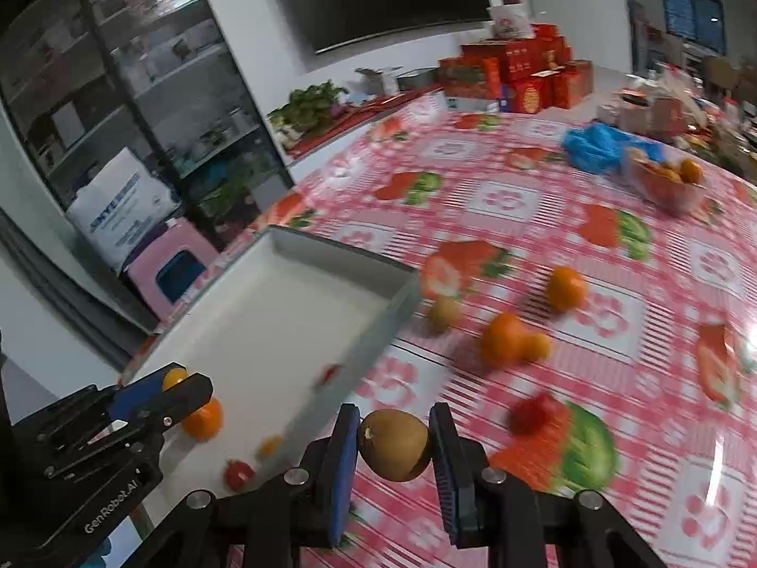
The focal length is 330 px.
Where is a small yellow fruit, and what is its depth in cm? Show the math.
Position in the image: (446, 310)
Edges: (434, 332), (453, 298)
Apparent size = √((453 - 434)² + (332 - 298)²) = 39 px
True size ≈ 2.9 cm
Distance from the camera = focal length · true size / apparent size = 330 · 2.9 / 39 = 24.5 cm
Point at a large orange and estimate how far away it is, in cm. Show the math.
Position in the image: (506, 334)
Edges: (498, 368), (508, 312)
Apparent size = √((508 - 498)² + (368 - 312)²) = 57 px
True size ≈ 3.6 cm
Distance from the camera = focal length · true size / apparent size = 330 · 3.6 / 57 = 20.8 cm
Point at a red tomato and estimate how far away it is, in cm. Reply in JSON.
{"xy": [236, 476], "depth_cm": 19.2}
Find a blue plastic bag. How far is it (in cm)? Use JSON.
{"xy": [594, 148], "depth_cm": 31.9}
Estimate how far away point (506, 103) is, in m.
1.619
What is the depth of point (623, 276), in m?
0.234
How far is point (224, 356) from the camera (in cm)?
28.9
